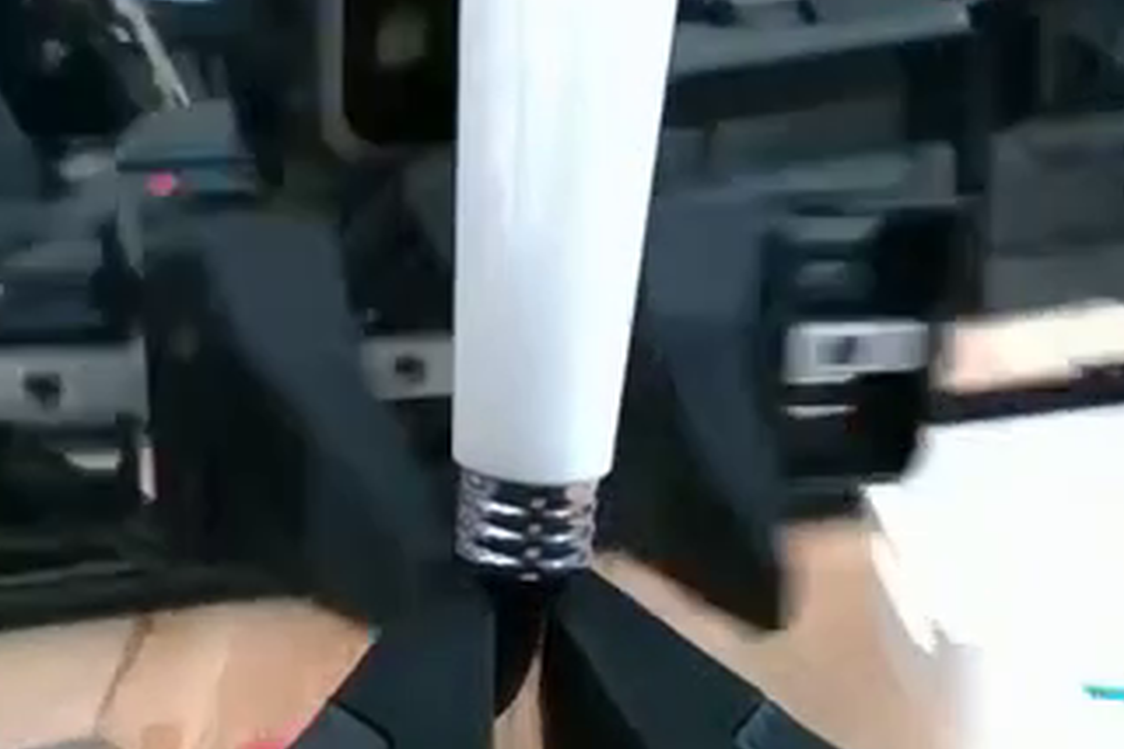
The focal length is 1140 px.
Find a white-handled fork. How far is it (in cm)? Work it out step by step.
Location: (579, 127)
Opposite edges: (455, 175), (651, 179)
Span in the image = sqrt((651 - 455)^2 + (179 - 175)^2) = 196 px
Actual span: about 1.5 cm
Depth = focal length * actual span / span in the image = 1140 * 1.5 / 196 = 8.7 cm
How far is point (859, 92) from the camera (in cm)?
86.6
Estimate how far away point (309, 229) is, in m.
0.17
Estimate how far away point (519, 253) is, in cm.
8.6
